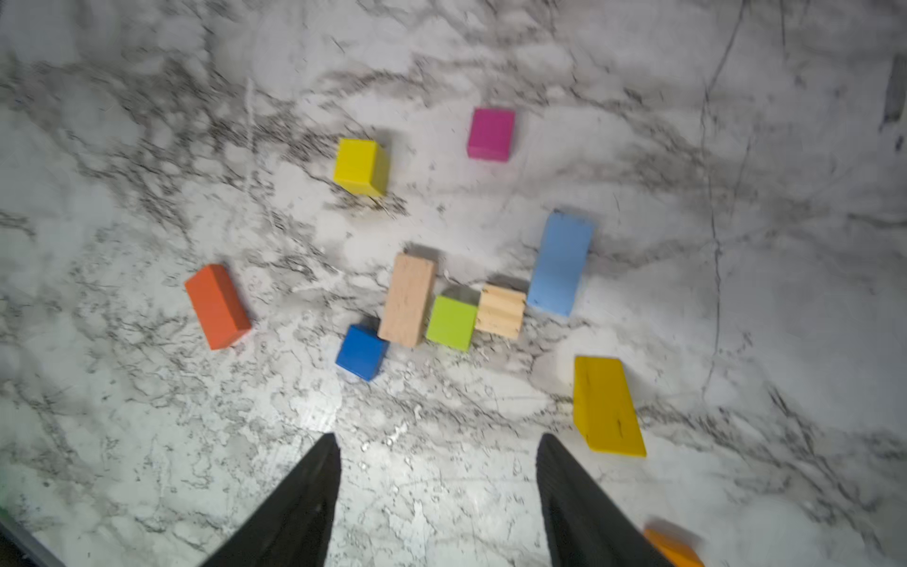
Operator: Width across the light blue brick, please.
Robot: 3.0 cm.
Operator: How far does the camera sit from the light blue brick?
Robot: 20.7 cm.
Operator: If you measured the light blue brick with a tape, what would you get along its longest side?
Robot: 6.4 cm.
